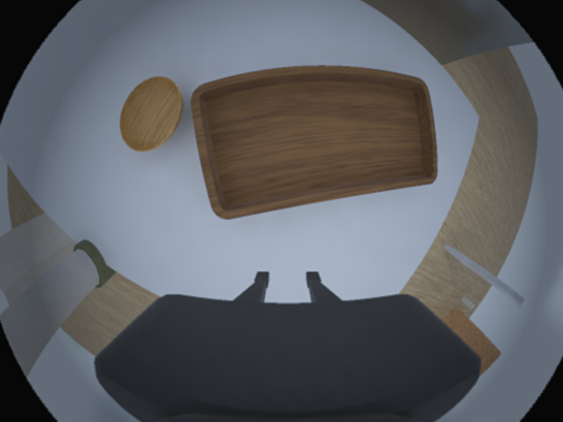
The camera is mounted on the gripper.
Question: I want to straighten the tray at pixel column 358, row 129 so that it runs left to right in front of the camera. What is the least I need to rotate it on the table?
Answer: 10 degrees.

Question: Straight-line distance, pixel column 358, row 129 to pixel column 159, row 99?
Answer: 9.1 in.

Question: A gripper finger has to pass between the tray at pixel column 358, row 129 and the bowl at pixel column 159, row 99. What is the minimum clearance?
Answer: 0.5 in.

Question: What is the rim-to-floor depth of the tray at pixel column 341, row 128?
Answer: 0.9 in.

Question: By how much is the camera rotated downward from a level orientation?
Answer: 74 degrees.

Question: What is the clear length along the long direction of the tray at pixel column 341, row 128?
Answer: 10.1 in.

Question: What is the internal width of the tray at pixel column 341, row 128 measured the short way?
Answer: 4.7 in.

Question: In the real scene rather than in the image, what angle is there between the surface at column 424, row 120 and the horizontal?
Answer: 89 degrees.

